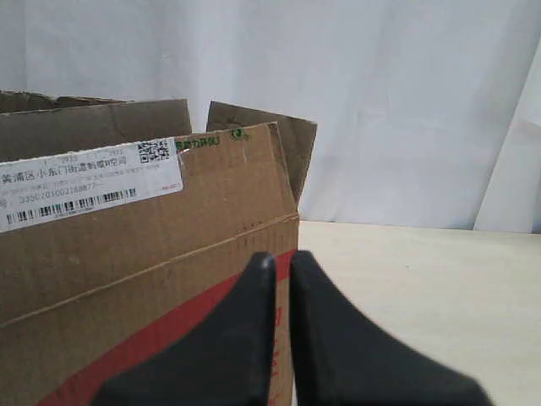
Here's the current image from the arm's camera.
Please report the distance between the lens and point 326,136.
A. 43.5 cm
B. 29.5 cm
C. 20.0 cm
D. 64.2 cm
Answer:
D
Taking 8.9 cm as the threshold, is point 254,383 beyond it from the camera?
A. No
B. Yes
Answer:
A
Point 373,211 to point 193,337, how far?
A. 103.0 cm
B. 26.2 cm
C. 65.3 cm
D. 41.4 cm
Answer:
C
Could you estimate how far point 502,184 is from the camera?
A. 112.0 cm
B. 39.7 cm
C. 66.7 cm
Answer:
C
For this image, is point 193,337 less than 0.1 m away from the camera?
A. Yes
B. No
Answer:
A
